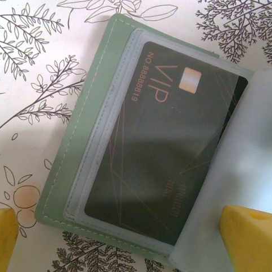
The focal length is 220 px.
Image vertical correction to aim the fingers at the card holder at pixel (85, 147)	up
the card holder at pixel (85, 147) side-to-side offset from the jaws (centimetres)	left 1.5
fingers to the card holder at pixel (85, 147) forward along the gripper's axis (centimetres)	1.8
